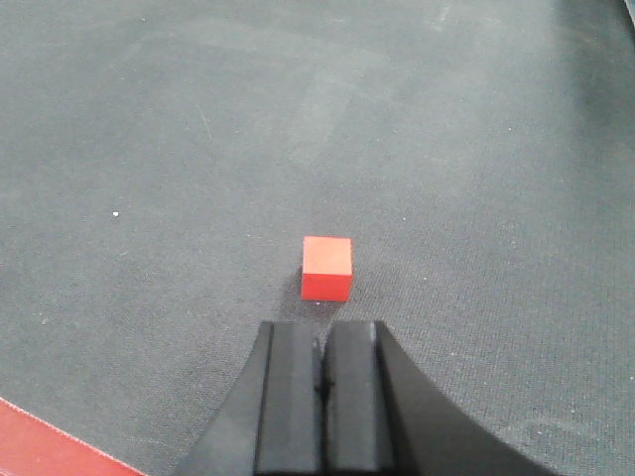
Q1. How much jaw opening does the red magnetic block at (326,269) require?
A1. About 36 millimetres.

